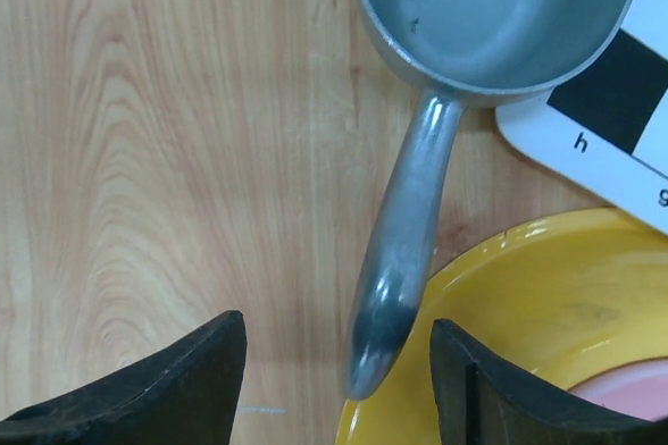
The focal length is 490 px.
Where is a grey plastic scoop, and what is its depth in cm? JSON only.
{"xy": [485, 51], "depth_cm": 16.6}
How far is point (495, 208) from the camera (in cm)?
18.1
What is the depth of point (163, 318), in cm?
17.9
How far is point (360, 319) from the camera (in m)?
0.139
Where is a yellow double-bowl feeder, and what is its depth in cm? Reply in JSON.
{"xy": [578, 293], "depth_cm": 15.6}
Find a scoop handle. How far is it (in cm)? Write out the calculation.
Location: (394, 269)
Edges: (361, 398), (441, 94)
Apparent span = sqrt((441 - 361)^2 + (398 - 94)^2) = 314 px
Physical span ≈ 9.2 cm
Depth = focal length * physical span / apparent span = 490 * 9.2 / 314 = 14.4 cm
